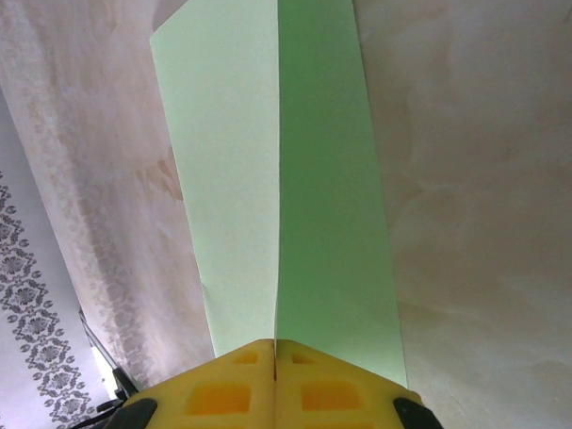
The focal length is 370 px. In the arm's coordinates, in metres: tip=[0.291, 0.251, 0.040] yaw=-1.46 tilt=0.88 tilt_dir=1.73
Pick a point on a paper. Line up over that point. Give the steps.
Paper: at (263, 87)
Going straight down, the gripper lands at: (318, 329)
Gap right in the image ≈ -0.035 m
Gap up in the image ≈ 0.058 m
Image right, in the arm's axes = (cos(yaw), sin(yaw)) = (cos(-1.46), sin(-1.46)) = (0.111, -0.994)
Image up, in the arm's axes = (-sin(yaw), cos(yaw)) = (0.994, 0.111)
Move = gap right × image right + gap up × image up = -0.035 × (0.111, -0.994) + 0.058 × (0.994, 0.111) = (0.054, 0.041) m
Goal = tip + move = (0.291, 0.251) + (0.054, 0.041) = (0.345, 0.292) m
Length of the move = √(0.054² + 0.041²) = 0.068 m
Lined up before moving (within 0.02 m)? 0.068 ≥ 0.02, so no
